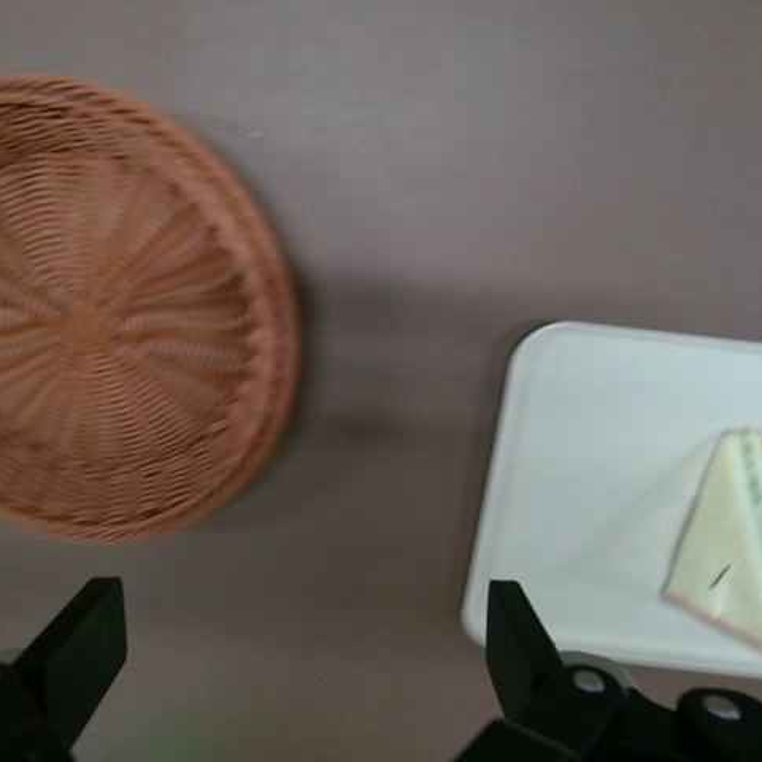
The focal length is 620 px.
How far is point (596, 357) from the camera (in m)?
0.421
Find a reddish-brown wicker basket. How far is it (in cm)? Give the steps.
Position in the image: (67, 302)
Edge pixels: (73, 80), (73, 537)
Apparent size = 537 - 80 = 457 px
Real size: about 28.8 cm
Distance = focal length * real size / apparent size = 620 * 28.8 / 457 = 39.1 cm
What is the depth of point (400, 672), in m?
0.516
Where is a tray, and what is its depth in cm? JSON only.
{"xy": [591, 477], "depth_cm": 44.9}
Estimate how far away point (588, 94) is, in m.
0.373
